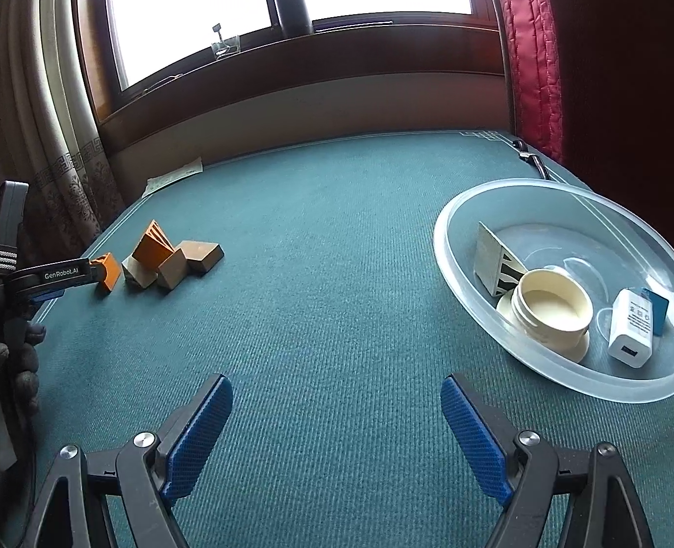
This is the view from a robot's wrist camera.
* **Distance (the surface at [340, 467], the surface at [231, 457]):** 0.057 m
* **camera depth of the surface at [231, 457]:** 0.128 m
* **the surface at [546, 238] z-depth:** 0.223 m
* **the surface at [262, 547] depth estimate:** 0.089 m
* **depth to the surface at [420, 446]:** 0.121 m
* **direct distance the surface at [433, 544]–the surface at [262, 547]:** 0.075 m
* **estimated depth of the surface at [433, 544]:** 0.082 m
